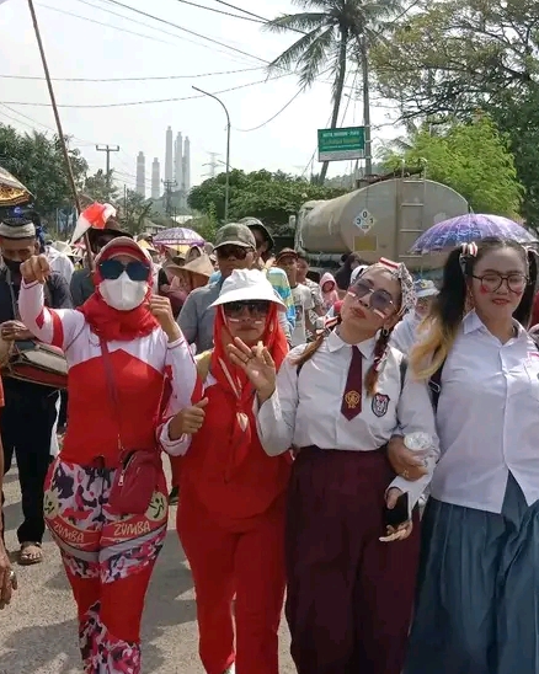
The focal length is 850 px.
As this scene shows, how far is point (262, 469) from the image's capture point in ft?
9.53

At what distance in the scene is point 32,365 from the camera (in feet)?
11.4

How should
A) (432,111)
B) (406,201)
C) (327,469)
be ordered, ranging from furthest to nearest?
(432,111), (406,201), (327,469)

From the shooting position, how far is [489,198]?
54.5 ft

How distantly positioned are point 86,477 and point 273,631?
0.81 metres

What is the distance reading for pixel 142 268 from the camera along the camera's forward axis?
9.50 feet

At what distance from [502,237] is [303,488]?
3.55ft

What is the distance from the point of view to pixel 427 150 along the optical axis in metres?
18.1

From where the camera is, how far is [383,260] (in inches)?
114

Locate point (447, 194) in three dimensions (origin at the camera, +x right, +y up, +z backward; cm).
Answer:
(259, 207, -1228)

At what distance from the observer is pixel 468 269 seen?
2.87 meters

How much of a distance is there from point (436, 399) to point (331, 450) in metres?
0.41

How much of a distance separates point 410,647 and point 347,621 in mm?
368

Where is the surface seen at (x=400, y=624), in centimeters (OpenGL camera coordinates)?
(42, -92, -274)

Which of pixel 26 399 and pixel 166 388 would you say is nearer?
pixel 166 388

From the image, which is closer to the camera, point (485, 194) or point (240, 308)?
point (240, 308)

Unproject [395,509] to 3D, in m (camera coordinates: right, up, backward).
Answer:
(0.39, -0.53, -2.63)

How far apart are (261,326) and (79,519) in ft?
2.88

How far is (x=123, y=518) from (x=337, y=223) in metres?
10.7

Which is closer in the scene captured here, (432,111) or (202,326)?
(202,326)

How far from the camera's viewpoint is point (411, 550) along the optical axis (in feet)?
8.97

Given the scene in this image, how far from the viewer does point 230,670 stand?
338 centimetres

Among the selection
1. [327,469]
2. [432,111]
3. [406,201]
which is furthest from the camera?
[432,111]
